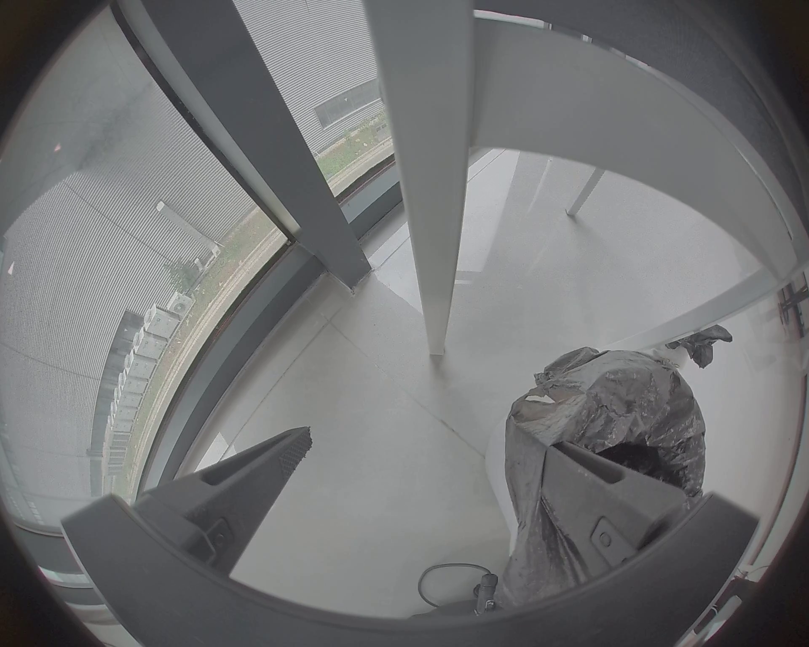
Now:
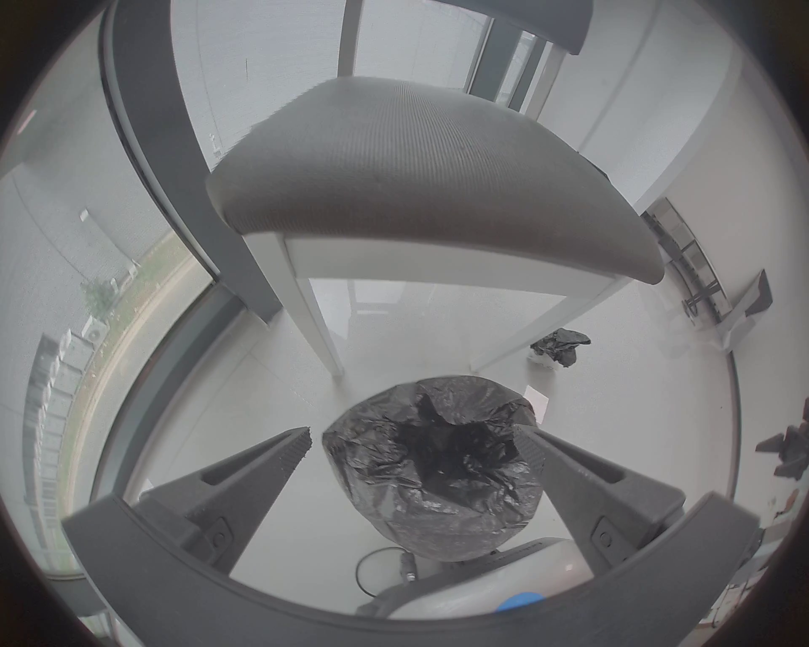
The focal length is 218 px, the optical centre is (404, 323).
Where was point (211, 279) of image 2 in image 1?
[286, 239]
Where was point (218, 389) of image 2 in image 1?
[292, 361]
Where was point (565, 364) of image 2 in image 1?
[701, 364]
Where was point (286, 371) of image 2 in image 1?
[373, 345]
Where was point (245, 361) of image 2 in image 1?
[324, 332]
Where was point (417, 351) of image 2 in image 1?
[535, 330]
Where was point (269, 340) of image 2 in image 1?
[353, 307]
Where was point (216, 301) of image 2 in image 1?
[292, 263]
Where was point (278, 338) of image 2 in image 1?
[364, 305]
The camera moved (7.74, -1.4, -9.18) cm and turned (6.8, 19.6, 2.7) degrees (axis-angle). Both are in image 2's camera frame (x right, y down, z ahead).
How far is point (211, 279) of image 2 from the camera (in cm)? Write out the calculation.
Same point in image 1: (286, 239)
Lens distortion: too large to triangulate
Depth ≈ 41.8 cm
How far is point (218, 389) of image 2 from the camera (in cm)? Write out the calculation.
Same point in image 1: (292, 361)
Lens distortion: too large to triangulate
Depth ≈ 39.6 cm
